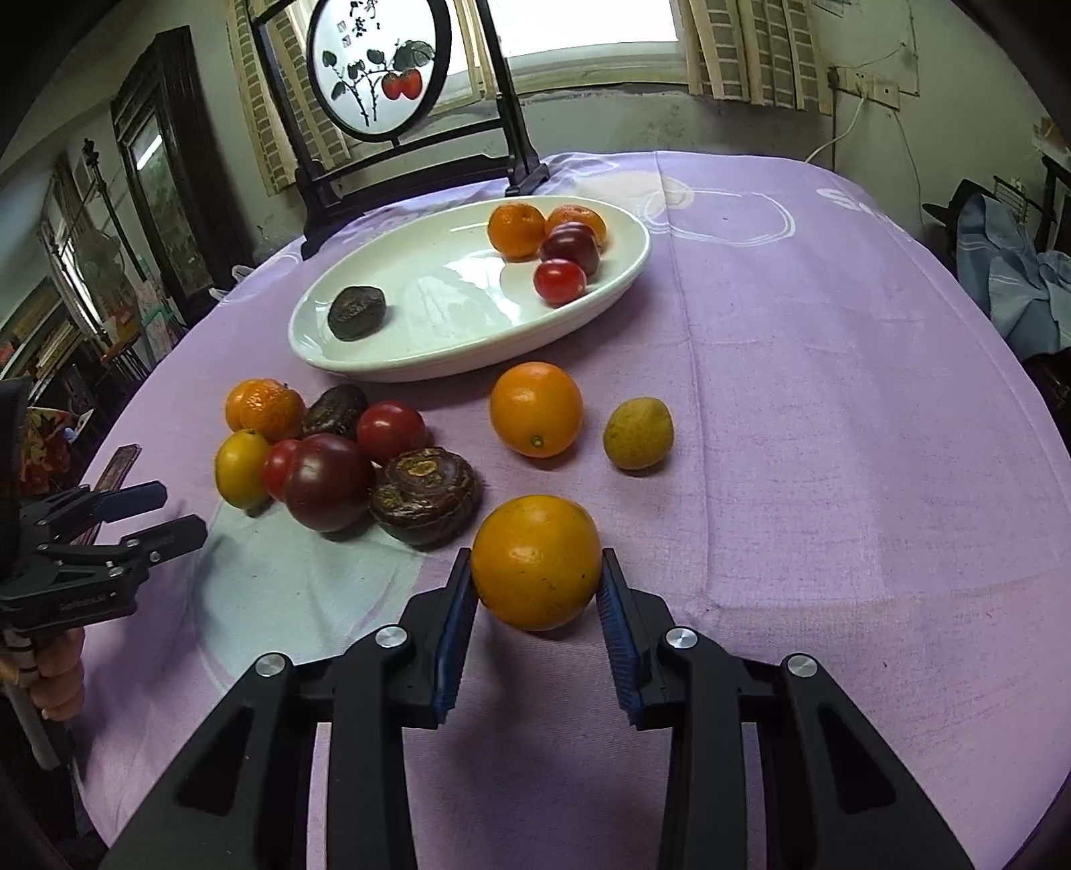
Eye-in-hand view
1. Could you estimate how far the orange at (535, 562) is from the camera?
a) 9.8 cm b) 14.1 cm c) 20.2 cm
a
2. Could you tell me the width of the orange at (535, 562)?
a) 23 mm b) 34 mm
b
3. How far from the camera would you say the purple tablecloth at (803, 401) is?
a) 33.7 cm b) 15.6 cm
b
